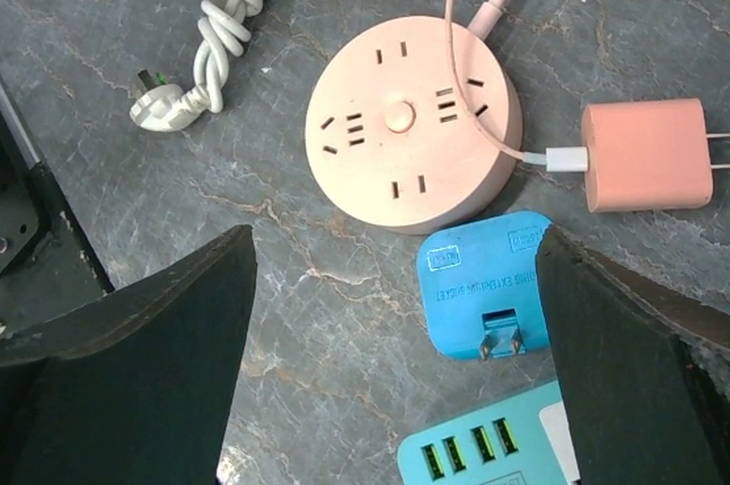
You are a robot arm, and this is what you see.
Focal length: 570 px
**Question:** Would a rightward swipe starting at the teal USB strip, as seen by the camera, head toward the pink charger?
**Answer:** yes

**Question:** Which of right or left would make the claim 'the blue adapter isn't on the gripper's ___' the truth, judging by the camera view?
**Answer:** left

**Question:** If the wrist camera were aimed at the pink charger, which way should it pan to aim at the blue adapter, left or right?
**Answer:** left

